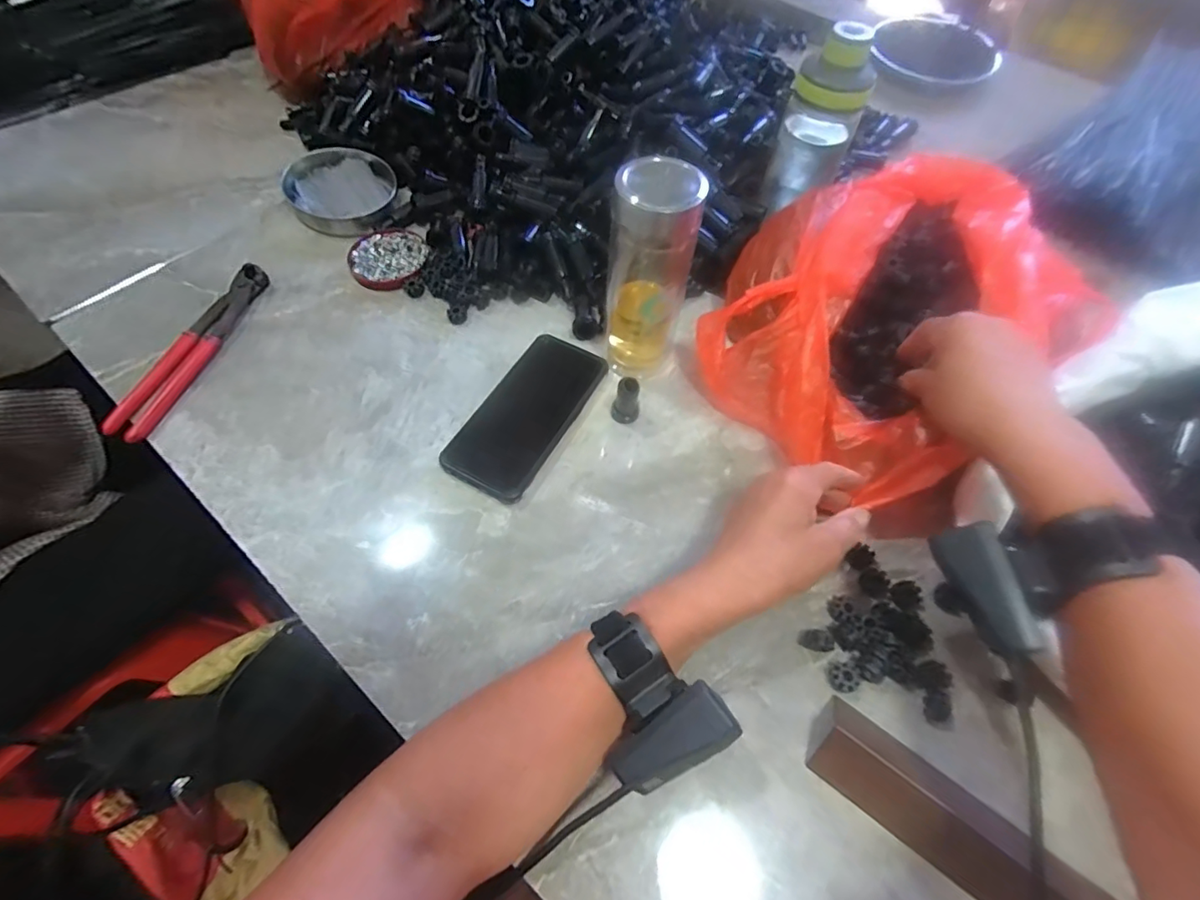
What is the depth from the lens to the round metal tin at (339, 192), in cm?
59.3
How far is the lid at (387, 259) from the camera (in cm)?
55.8
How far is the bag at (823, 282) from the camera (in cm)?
45.1
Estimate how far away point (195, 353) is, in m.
0.474
